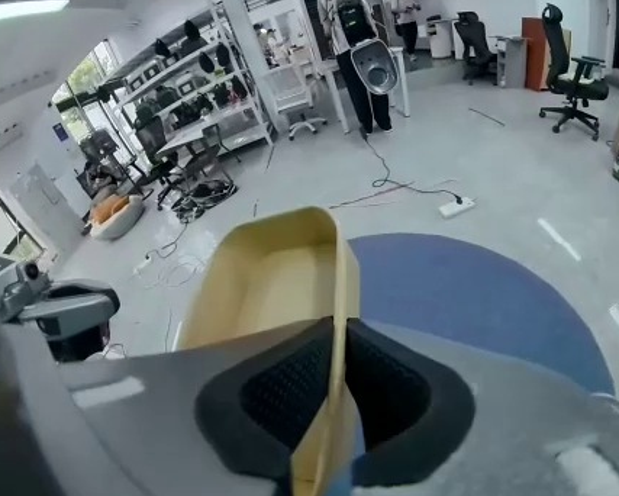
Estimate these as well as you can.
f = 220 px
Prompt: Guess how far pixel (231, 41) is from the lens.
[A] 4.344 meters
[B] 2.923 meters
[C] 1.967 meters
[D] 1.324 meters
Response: [C]

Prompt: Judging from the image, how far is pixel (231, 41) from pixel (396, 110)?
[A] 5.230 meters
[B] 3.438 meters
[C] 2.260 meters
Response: [C]

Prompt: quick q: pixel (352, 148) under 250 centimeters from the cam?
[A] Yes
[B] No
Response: [A]

